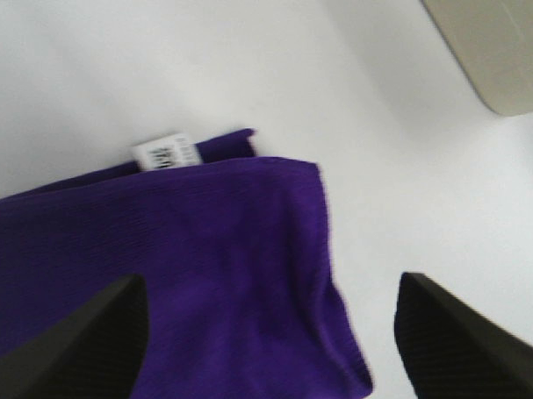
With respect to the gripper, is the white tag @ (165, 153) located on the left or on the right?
Left.
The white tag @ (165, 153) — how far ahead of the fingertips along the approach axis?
98 mm.
